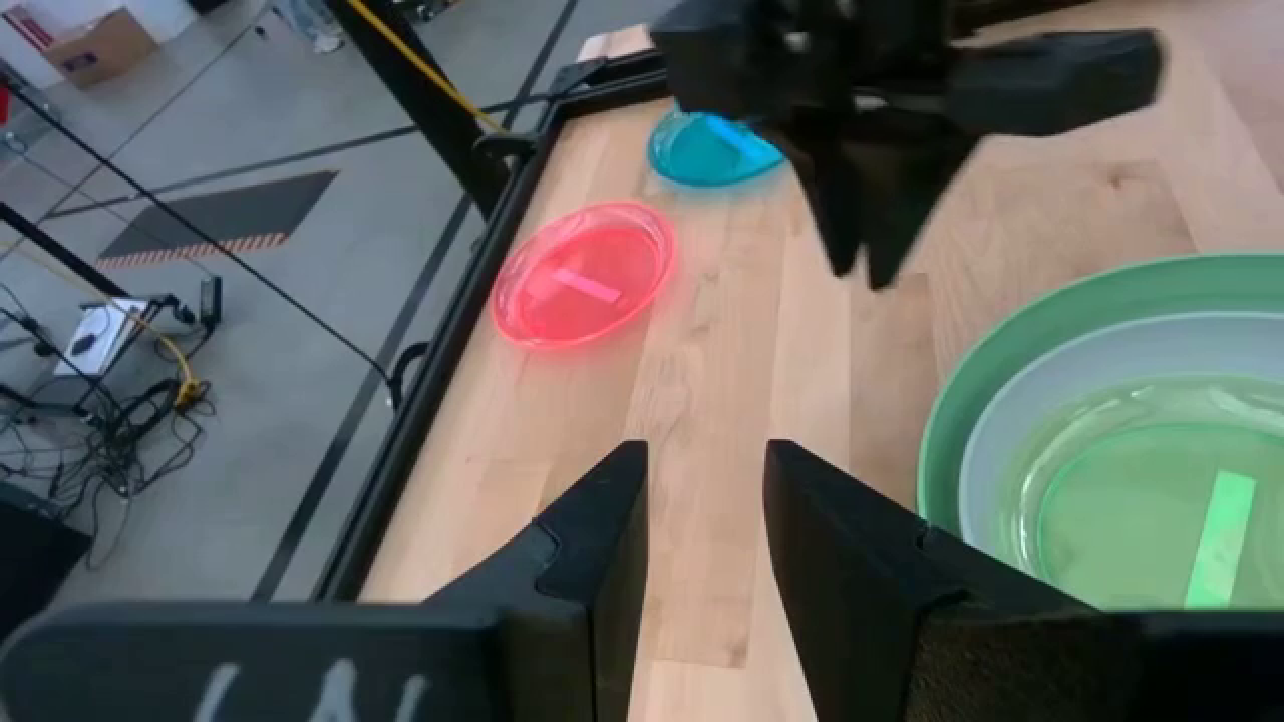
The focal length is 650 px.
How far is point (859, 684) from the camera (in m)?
0.071
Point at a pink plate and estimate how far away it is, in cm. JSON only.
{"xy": [582, 277], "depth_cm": 55.2}
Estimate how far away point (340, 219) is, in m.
3.118
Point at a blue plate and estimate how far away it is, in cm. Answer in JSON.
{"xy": [707, 153], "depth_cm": 60.2}
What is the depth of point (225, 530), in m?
2.050
